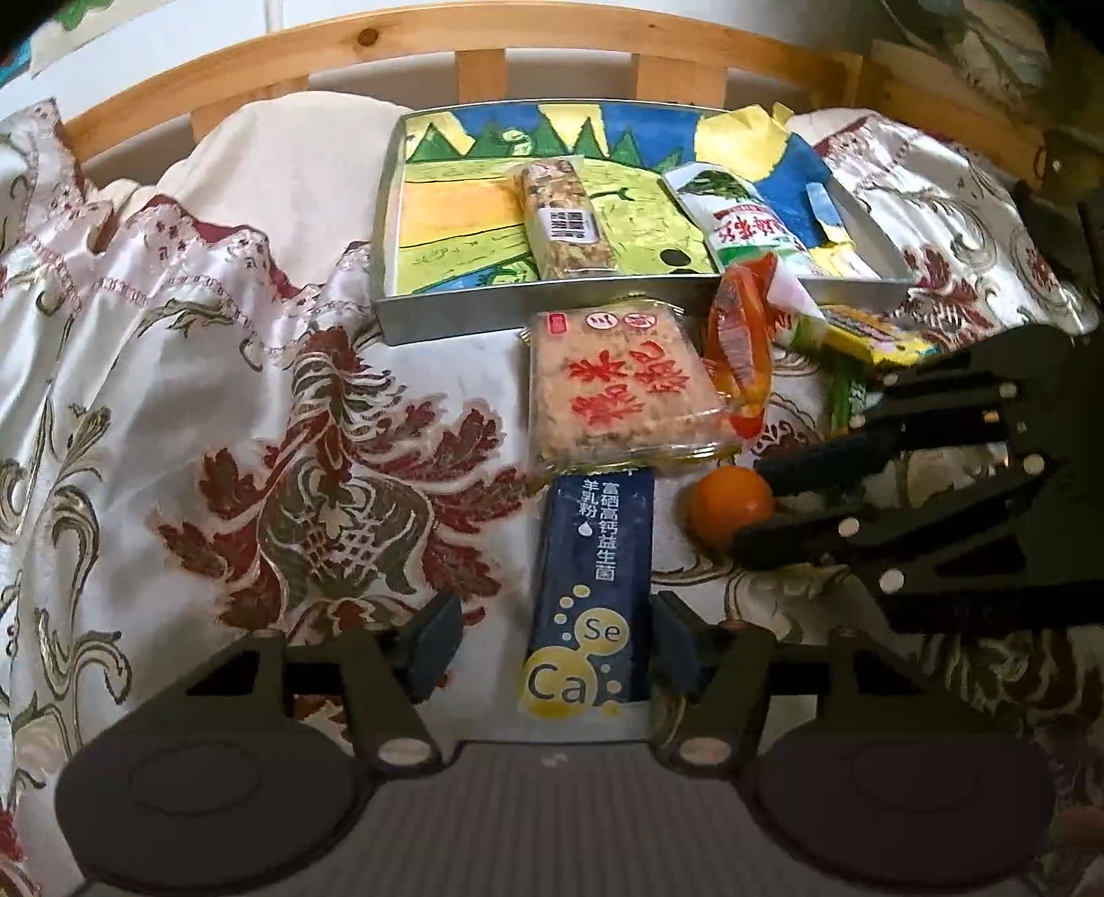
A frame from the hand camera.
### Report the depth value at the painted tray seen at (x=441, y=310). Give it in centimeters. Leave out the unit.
25.0

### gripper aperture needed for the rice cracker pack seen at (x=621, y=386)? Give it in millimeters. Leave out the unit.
77

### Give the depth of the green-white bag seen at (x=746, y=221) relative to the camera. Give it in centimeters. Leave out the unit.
29.9

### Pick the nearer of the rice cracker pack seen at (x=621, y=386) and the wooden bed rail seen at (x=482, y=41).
rice cracker pack

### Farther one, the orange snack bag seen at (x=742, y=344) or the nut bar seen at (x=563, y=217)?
nut bar

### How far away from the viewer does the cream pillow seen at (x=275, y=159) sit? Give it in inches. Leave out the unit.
11.6

